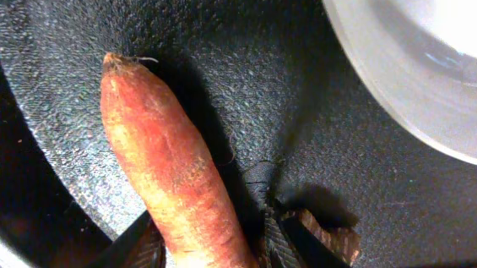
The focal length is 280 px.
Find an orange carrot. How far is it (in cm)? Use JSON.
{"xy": [159, 145], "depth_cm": 6.8}
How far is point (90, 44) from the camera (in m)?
0.067
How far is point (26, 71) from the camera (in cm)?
6.8
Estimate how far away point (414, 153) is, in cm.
9.9
